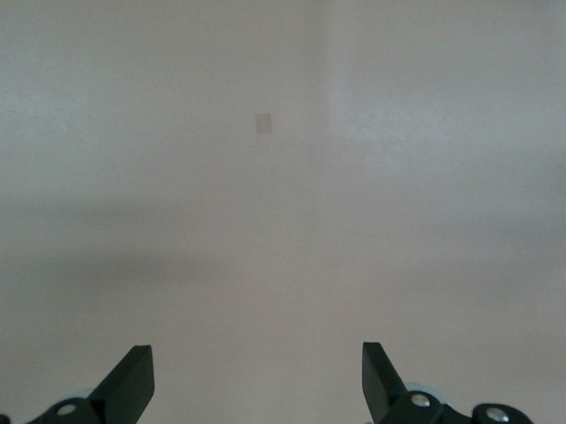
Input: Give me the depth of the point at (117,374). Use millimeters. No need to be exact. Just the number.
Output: 123
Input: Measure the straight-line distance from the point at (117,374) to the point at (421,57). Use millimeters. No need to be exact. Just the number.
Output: 588
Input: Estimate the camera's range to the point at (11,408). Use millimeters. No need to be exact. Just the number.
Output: 579
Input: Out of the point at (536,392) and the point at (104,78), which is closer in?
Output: point at (104,78)
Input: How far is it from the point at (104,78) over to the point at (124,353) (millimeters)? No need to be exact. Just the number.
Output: 436
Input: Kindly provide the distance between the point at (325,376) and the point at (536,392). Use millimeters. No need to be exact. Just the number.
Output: 405
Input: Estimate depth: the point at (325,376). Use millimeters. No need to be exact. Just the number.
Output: 618
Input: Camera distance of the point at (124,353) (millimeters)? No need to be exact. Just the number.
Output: 582
